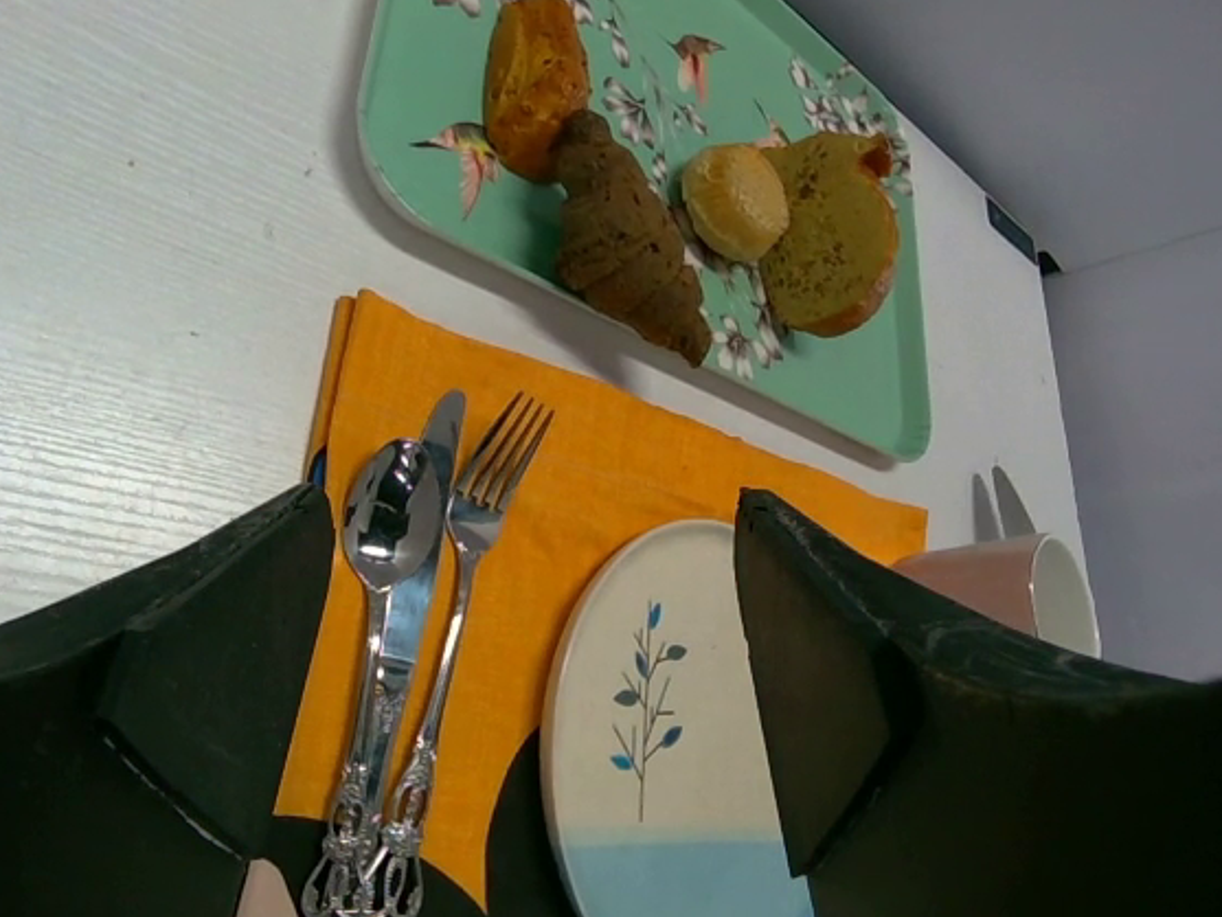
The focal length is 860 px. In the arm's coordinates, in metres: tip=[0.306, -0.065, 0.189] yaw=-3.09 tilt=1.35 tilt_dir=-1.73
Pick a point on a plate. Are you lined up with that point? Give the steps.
Plate: at (657, 784)
Going straight down, the gripper lands at: (181, 613)
Error right in the picture ≈ 0.207 m
Error up in the picture ≈ -0.054 m
Picture right, in the arm's axes = (cos(yaw), sin(yaw)) = (cos(-3.09), sin(-3.09)) = (-0.999, -0.052)
Picture up, in the arm's axes = (-sin(yaw), cos(yaw)) = (0.052, -0.999)
Move = error right × picture right + error up × picture up = 0.207 × (-0.999, -0.052) + (-0.054) × (0.052, -0.999) = (-0.210, 0.043) m
New position = tip + move = (0.306, -0.065) + (-0.210, 0.043) = (0.096, -0.022) m
Distance to move = √((-0.210)² + 0.043²) = 0.214 m
Lined up (within 0.02 m)? 0.214 ≥ 0.02, so no
